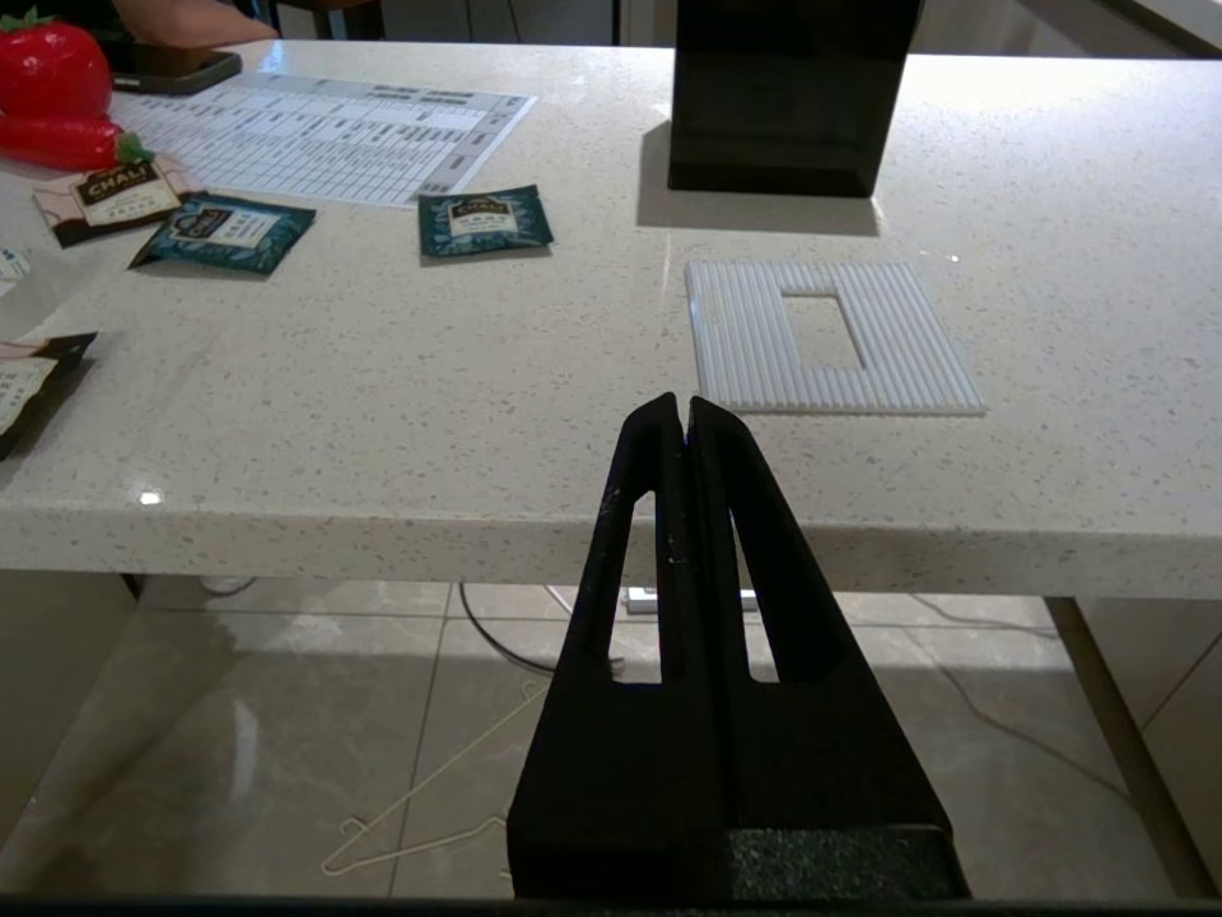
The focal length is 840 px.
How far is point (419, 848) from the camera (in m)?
1.081
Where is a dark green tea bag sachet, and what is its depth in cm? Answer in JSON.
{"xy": [472, 224], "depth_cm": 48.7}
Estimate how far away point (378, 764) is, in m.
1.159
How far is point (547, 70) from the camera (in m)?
0.715
